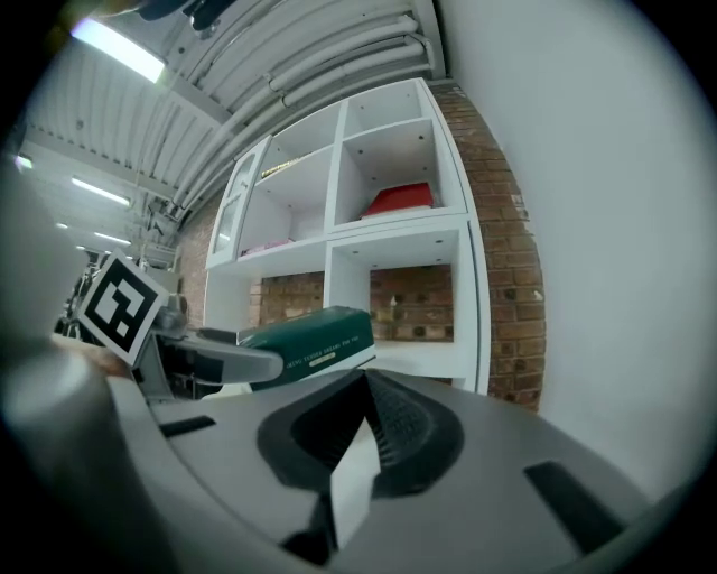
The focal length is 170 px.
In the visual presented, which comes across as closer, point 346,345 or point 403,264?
point 346,345

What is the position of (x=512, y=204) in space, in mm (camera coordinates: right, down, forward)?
(565, -302, 476)

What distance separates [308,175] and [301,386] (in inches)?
26.07

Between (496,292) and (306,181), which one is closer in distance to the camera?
(496,292)

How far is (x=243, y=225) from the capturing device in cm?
54.3

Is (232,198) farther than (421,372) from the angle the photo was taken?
Yes

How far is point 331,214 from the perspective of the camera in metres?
0.373

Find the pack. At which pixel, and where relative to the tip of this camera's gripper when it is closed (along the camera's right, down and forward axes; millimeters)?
(315, 342), offset (-43, 9, 66)

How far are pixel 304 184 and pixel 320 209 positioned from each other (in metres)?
0.139

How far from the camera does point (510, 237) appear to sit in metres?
0.472

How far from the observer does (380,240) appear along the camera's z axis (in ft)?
1.063

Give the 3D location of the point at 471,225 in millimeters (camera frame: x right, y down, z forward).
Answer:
(189, -103, 256)

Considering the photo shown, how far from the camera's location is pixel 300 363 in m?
0.160

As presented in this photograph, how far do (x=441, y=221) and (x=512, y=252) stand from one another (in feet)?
1.383

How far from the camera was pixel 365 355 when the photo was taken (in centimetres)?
21.5

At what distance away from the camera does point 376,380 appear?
90 millimetres

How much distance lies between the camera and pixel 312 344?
0.170m

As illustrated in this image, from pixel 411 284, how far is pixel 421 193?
298 millimetres
